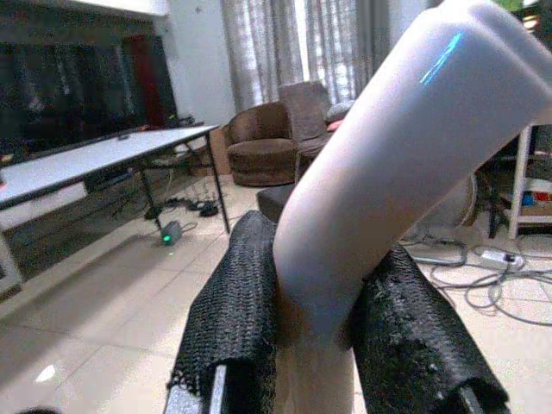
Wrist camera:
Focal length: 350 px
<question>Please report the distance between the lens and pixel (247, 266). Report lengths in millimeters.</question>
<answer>67 millimeters.</answer>
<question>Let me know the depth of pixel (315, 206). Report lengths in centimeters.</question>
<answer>6.6 centimeters.</answer>
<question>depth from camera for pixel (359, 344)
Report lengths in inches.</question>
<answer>2.7 inches.</answer>
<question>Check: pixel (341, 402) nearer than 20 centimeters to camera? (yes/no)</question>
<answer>Yes.</answer>
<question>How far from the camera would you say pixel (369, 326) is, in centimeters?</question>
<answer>6.4 centimeters.</answer>
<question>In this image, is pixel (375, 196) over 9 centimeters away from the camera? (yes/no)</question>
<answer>No.</answer>
